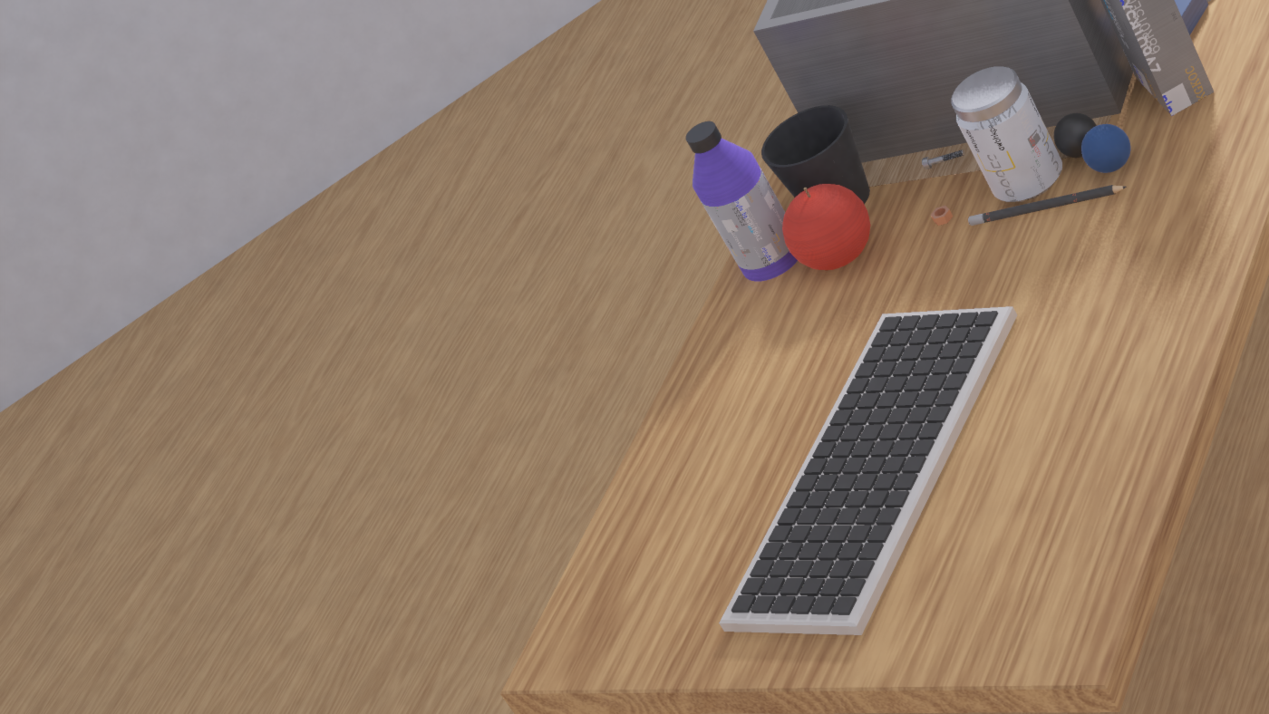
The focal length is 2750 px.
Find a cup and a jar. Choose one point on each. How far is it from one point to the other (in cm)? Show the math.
Cup: at (816, 151), depth ≈ 258.8 cm
Jar: at (1006, 134), depth ≈ 239.4 cm
Difference across the image ≈ 15.3 cm
Depth difference = 258.8 - 239.4 = 19.4 cm
Distance = sqrt(difference across the image^2 + depth difference^2) = sqrt(15.3^2 + 19.4^2) = 24.7 cm
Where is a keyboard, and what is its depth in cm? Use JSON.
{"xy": [869, 474], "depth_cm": 223.0}
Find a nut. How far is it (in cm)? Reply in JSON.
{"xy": [941, 215], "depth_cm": 247.3}
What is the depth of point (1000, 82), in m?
2.398
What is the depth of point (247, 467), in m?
4.438
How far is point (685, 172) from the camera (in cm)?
448.9
